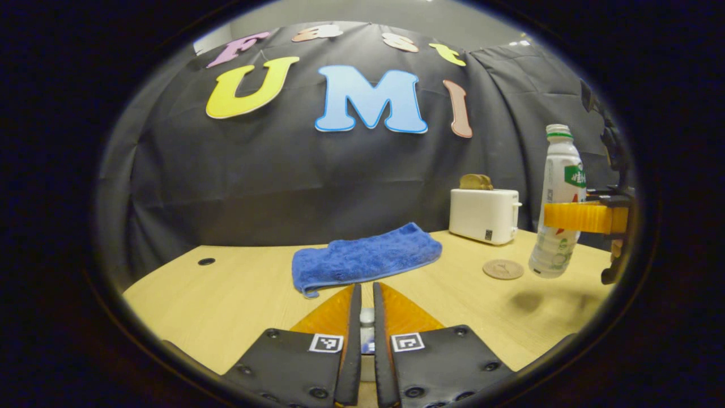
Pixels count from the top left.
Q1. Tell me which of the spot at pixel (479,105) and the spot at pixel (269,311) sits nearer to the lens. Answer in JSON.
A1. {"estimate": "spot at pixel (269,311)"}

Q2. Tell me which of the spot at pixel (388,309) and the table seen at (238,294) sits nearer to the lens. Answer in JSON.
A2. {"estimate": "spot at pixel (388,309)"}

Q3. Tell me which of the coaster seen at (503,269) and the spot at pixel (393,91) sits nearer to the lens. Answer in JSON.
A3. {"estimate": "coaster seen at (503,269)"}

Q4. Tell me which of the spot at pixel (464,296) and the spot at pixel (389,98) sits nearer to the lens. Answer in JSON.
A4. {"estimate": "spot at pixel (464,296)"}

Q5. distance from camera to the spot at pixel (428,121) (cm)? Answer in JSON.
A5. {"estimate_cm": 55.3}

Q6. What is the distance between the coaster seen at (503,269) and the table seen at (238,294), measured point to point (cm)? Answer in JSON.
A6. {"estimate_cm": 56.2}

